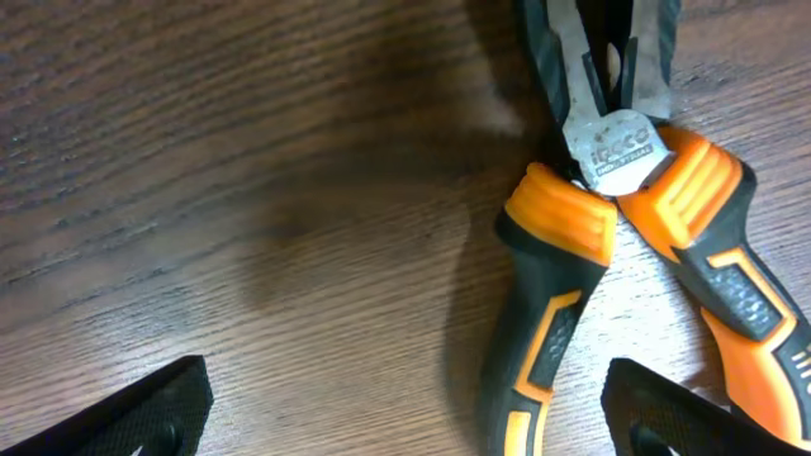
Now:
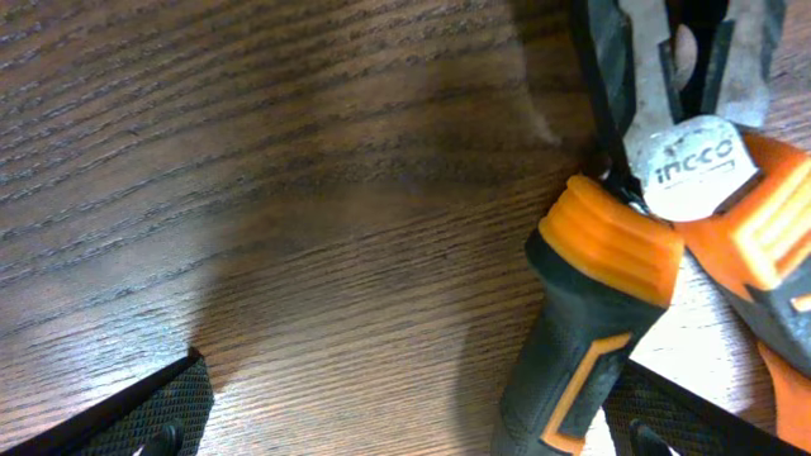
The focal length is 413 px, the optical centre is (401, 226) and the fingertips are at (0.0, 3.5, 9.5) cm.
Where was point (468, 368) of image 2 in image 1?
[452, 338]
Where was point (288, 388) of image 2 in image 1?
[295, 359]
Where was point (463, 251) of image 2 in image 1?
[444, 230]
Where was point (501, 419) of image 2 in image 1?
[481, 382]
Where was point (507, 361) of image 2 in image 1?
[486, 330]
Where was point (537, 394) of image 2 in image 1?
[509, 350]
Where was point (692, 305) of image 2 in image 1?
[643, 276]
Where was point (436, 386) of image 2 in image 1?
[426, 355]
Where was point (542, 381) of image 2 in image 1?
[512, 339]
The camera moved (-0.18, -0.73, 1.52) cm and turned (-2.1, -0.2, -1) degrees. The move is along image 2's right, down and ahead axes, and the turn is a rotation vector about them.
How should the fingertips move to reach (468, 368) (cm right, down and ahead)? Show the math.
Match in image 1: (452, 338)
Lens distortion: small
Corrected for the turn = (452, 338) rotated by (2.1, 0.2, 1) degrees = (451, 323)
Parallax in y = 323 - 368 = -45 px
Pixels from centre = 323 - 226 = 97 px
Depth = (focal length * move down - pixels from centre * move ahead) / parallax = (413 * (-0.73) - 97 * 1.52) / (-45) = (-301.49 - 147.44) / (-45) = -448.93 / (-45) = 10.0 cm
Right of the camera = (x - centre x) * depth / focal length = (468 - 401) * 10.0 / 413 = 1.6 cm
Down from the camera = (y - centre y) * depth / focal length = (368 - 226) * 10.0 / 413 = 3.4 cm
From the fingertips = (right, down, depth) - fingertips = (1.6, 3.4, 10.0) - (0.0, 3.5, 9.5) = (1.6, -0.1, 0.5) cm
If I closed now, would that point be between the fingertips? yes
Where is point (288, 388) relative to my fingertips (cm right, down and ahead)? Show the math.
Match in image 1: (295, 359)
Lens distortion: small
Corrected for the turn = (295, 359) rotated by (2.1, 0.2, 1) degrees = (296, 341)
Parallax in y = 341 - 388 = -47 px
Pixels from centre = 341 - 226 = 115 px
Depth = (focal length * move down - pixels from centre * move ahead) / parallax = (413 * (-0.73) - 115 * 1.52) / (-47) = (-301.49 - 174.8) / (-47) = -476.29 / (-47) = 10.1 cm
Right of the camera = (x - centre x) * depth / focal length = (288 - 401) * 10.1 / 413 = -2.8 cm
Down from the camera = (y - centre y) * depth / focal length = (388 - 226) * 10.1 / 413 = 4.0 cm
From the fingertips = (right, down, depth) - fingertips = (-2.8, 4.0, 10.1) - (0.0, 3.5, 9.5) = (-2.8, 0.5, 0.6) cm
If I closed now, would that point be between the fingertips? maybe
